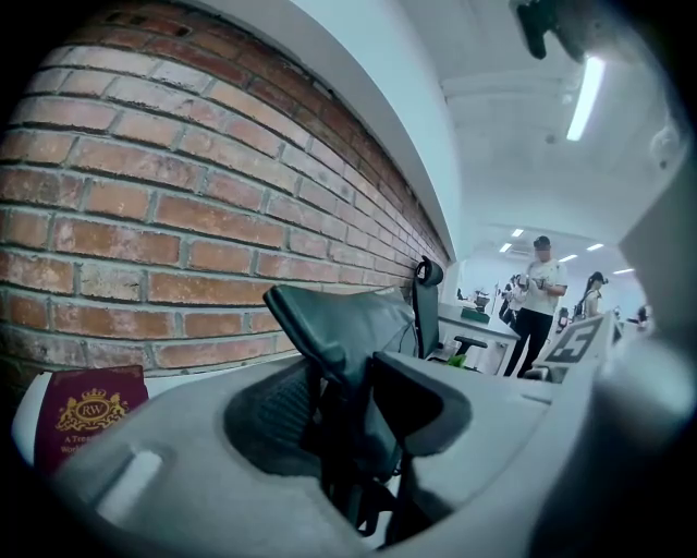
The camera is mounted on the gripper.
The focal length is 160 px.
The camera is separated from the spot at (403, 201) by seven hundred thirty millimetres.
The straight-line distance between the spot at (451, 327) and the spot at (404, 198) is one thousand twenty-four millimetres.
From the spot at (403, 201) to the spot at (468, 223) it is two thousand seventy millimetres.
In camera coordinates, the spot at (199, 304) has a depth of two hundred eighteen millimetres.
